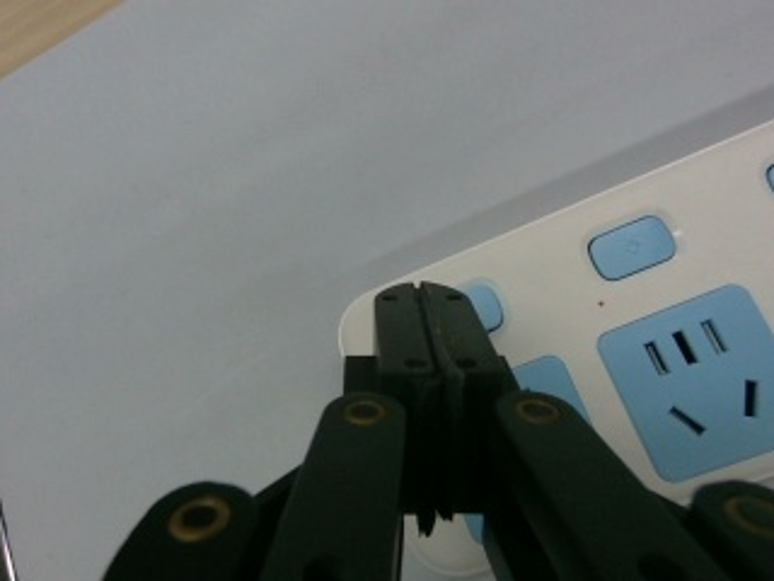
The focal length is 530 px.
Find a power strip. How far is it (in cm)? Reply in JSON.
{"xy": [678, 301], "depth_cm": 11.7}
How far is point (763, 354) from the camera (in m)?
0.111
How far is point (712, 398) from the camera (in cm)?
11.1
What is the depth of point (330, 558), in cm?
4.9
